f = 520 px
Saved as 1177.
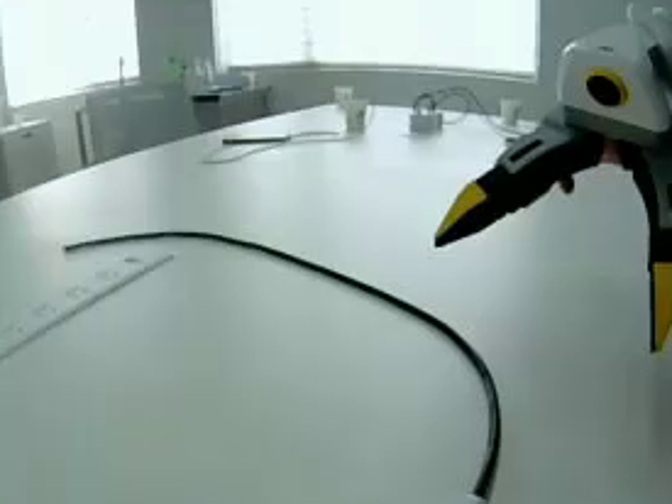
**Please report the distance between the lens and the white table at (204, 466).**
0.9 feet

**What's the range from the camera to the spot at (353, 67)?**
8.4 feet

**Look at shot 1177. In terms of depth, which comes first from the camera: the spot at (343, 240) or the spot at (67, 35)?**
The spot at (343, 240)

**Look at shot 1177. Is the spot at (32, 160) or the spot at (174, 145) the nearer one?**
The spot at (174, 145)

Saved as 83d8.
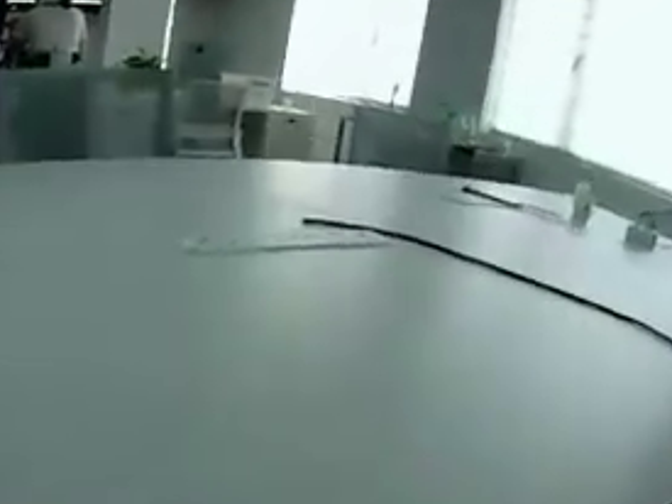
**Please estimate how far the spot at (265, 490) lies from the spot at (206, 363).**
0.4 feet

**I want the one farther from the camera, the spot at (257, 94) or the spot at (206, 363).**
The spot at (257, 94)

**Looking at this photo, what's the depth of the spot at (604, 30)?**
7.7 feet

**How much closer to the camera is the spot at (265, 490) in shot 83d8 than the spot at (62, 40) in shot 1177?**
10.1 feet

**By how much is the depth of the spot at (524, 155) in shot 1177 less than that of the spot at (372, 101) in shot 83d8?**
11.5 feet

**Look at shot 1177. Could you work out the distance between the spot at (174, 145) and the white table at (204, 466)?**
3.9 feet

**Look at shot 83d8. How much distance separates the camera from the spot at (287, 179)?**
3.5 feet

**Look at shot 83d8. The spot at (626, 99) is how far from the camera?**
7.6 feet

